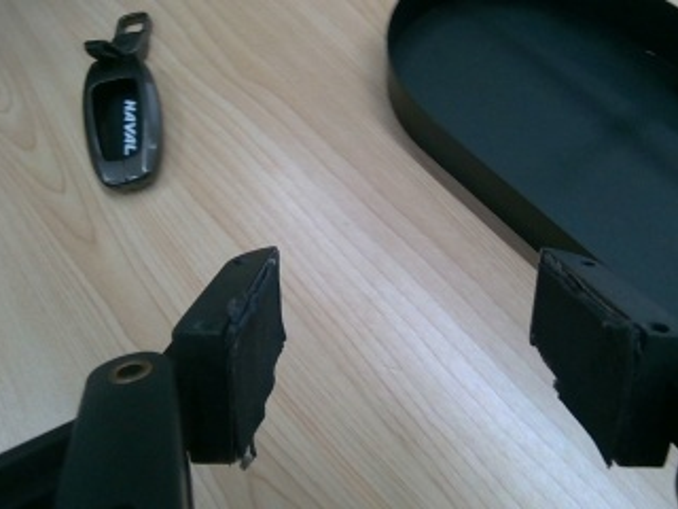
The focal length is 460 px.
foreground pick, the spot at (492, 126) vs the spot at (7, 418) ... The spot at (7, 418)
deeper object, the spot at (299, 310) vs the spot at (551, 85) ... The spot at (551, 85)
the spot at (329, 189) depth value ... 0.247 metres
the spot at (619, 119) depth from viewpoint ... 0.250 metres
